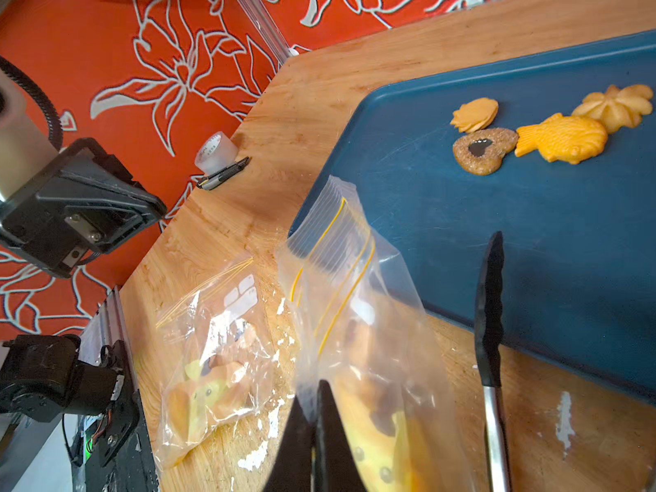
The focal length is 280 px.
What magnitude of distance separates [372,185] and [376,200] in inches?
0.98

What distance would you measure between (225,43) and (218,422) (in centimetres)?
76.7

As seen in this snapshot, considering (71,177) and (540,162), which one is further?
(540,162)

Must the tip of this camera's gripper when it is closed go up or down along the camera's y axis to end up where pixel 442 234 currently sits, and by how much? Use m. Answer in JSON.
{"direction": "up", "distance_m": 0.059}

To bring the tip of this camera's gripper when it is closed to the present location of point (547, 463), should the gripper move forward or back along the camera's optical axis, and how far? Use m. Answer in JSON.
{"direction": "forward", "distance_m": 0.072}

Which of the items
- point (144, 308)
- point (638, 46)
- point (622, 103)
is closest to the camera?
point (622, 103)

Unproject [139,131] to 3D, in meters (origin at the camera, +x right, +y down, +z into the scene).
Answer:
(-0.430, -0.243, 0.600)

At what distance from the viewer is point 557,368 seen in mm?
184

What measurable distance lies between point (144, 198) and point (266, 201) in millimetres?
262

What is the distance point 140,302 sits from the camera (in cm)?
53.8

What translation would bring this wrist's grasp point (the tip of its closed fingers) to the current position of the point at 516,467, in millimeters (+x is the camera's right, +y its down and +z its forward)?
(117, 75, 78)

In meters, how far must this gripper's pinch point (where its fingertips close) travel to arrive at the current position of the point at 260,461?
0.223

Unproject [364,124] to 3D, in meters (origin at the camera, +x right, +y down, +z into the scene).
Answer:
(0.052, -0.166, 0.405)

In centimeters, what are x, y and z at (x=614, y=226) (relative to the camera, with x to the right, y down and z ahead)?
(19.5, -1.2, 19.8)

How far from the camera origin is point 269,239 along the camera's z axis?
1.343ft

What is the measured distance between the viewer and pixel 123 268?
2.131ft

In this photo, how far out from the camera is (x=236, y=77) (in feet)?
2.320

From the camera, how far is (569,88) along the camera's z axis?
26.2cm

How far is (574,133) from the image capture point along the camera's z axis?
0.222 meters

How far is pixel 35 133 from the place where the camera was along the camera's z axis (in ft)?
0.645

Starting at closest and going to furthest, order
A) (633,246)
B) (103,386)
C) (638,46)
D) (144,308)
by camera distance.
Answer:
(633,246), (638,46), (103,386), (144,308)

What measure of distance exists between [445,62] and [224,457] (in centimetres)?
51.8

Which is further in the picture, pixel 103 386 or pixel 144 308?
pixel 144 308

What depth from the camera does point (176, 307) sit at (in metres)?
0.453

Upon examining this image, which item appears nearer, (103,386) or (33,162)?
(33,162)

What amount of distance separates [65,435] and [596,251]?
2.360ft

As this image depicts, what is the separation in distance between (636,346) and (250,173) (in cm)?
53.6
